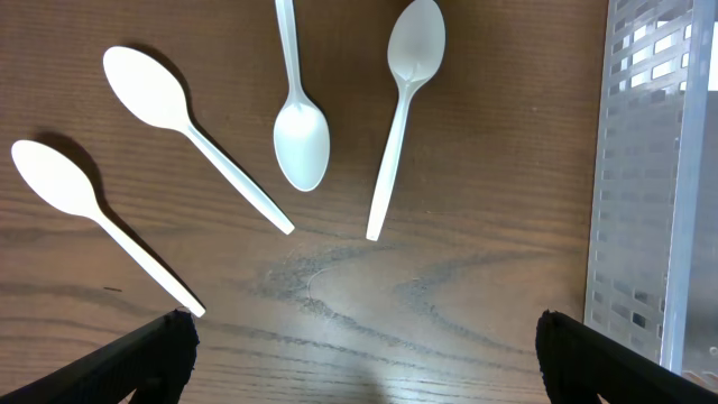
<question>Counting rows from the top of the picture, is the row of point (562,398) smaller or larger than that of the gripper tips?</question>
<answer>larger</answer>
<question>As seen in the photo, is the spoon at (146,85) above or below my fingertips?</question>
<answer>above</answer>
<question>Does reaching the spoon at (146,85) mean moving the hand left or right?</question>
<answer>left</answer>
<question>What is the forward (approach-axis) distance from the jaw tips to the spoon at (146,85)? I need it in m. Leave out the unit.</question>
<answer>0.18</answer>
